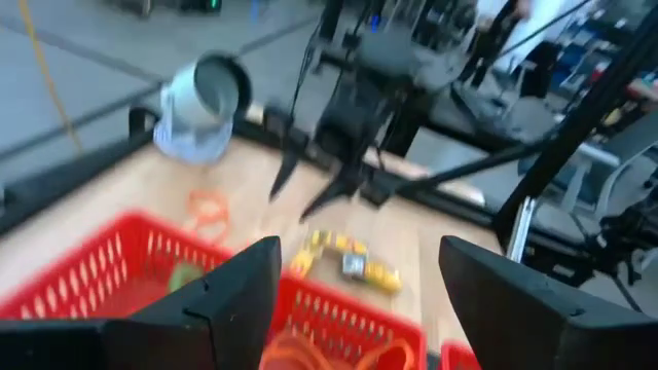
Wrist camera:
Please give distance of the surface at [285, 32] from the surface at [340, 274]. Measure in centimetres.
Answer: ~494.0 cm.
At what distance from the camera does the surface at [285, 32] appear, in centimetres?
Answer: ~477.9 cm.
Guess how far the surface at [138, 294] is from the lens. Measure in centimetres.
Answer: ~24.7 cm.
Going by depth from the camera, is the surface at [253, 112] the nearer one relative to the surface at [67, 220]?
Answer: No.
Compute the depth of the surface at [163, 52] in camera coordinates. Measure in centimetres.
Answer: ~308.9 cm.
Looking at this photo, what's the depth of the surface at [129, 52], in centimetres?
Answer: ~287.0 cm.
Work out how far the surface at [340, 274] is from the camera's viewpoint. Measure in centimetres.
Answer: ~50.3 cm.
